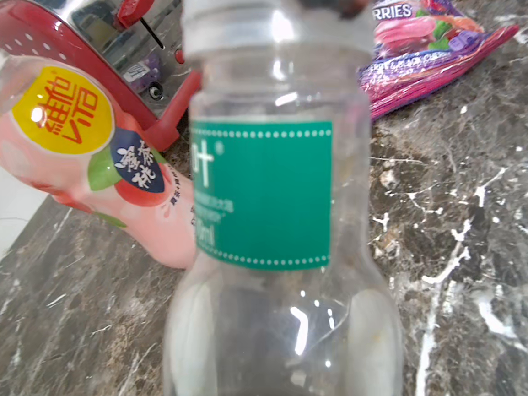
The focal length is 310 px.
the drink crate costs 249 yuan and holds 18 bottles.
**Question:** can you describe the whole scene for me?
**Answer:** a clear plastic bottle with a green label is up close in the middle, over a dark marbled surface. a pink bottle with a peach picture and chinese writing is on the left, near something red and shiny. a colorful, mostly pink and purple candy-style bag sits at the top right.

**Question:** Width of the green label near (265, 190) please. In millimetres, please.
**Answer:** 28 mm

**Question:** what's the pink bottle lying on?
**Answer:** it's lying on a dark marbled surface with white veins.

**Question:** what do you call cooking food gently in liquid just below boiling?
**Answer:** simmering

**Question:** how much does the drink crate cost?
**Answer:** the drink crate costs 249 yuan.

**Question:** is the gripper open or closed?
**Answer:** i can't tell, since the gripper's jaws aren't clearly visible in this photo.

